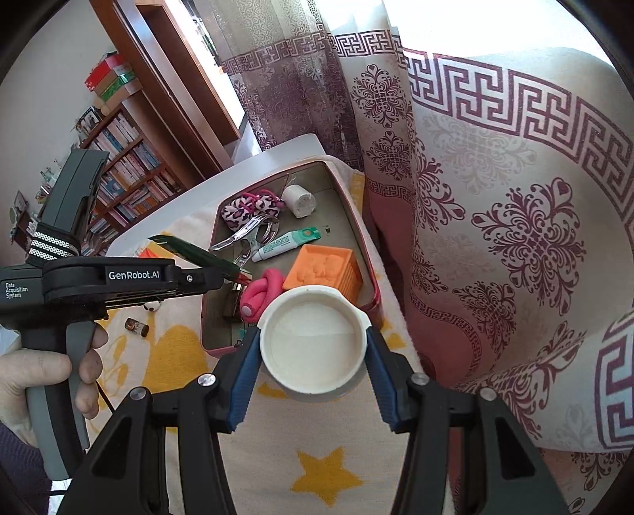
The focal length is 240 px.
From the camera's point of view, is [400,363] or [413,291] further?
[413,291]

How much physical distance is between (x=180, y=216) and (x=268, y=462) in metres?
0.538

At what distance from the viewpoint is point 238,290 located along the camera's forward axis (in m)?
0.288

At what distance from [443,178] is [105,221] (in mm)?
2178

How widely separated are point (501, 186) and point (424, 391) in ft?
0.574

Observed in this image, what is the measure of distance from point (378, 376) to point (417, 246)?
0.270 m

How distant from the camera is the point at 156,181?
1.299 metres

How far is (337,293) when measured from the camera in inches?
4.59

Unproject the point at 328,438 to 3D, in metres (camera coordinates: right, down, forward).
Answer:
(0.014, 0.152, 0.182)

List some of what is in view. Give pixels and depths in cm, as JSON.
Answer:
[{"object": "white round tub", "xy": [313, 349], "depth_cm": 11.3}]

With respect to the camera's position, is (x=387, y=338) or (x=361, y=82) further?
(x=361, y=82)

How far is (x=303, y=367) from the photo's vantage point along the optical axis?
0.108 m

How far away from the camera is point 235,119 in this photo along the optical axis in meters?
2.404

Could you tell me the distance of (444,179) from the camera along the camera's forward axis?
18.1 cm

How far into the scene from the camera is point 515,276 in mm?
200

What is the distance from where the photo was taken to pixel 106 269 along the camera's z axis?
8.6 centimetres

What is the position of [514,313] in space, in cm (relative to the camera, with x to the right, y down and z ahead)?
(24.9, 5.3, 21.9)

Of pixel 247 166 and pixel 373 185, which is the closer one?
pixel 247 166
